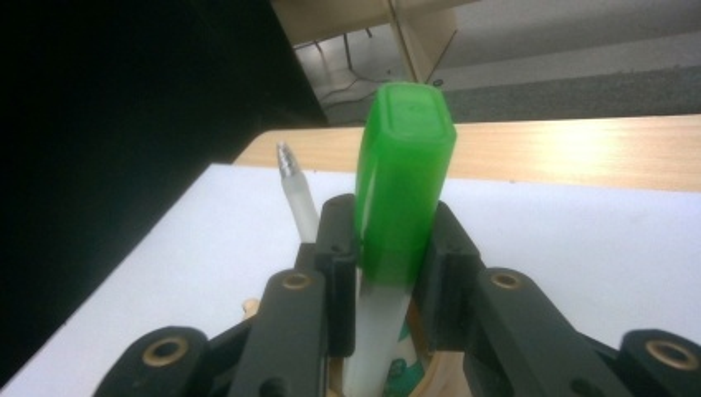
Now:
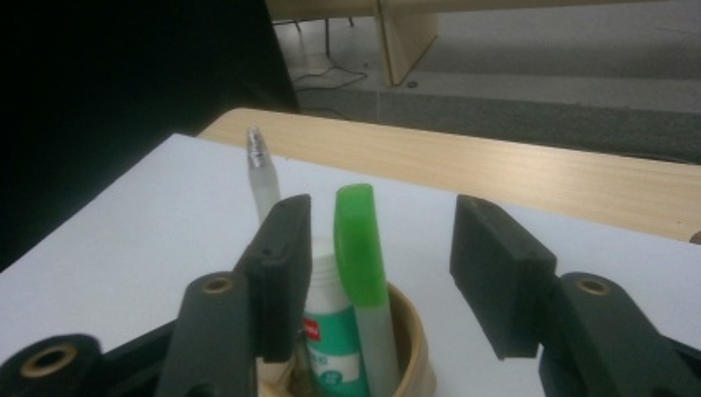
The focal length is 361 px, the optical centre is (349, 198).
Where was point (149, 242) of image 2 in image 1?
[200, 266]
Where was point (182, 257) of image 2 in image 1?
[230, 276]
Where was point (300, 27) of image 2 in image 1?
[320, 47]
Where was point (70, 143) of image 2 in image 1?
[126, 187]
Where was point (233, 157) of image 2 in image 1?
[268, 179]
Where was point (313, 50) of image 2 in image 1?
[336, 66]
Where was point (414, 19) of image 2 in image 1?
[430, 17]
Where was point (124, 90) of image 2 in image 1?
[167, 132]
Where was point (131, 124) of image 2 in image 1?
[176, 163]
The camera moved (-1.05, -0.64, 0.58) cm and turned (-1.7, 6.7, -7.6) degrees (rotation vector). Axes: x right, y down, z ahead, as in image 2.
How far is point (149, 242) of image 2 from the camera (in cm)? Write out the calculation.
Match in image 1: (200, 266)
Lens distortion: small
Corrected for the turn = (200, 266) rotated by (1.7, -6.7, 7.6) degrees = (141, 234)
Disparity in x = 141 - 149 = -8 px, too small to triangulate
Estimated depth ≈ 33.2 cm
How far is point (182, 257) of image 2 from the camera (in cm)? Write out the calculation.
Match in image 1: (230, 276)
Lens distortion: small
Corrected for the turn = (230, 276) rotated by (1.7, -6.7, 7.6) degrees = (173, 248)
Disparity in x = 173 - 182 = -9 px, too small to triangulate
Estimated depth ≈ 30.9 cm
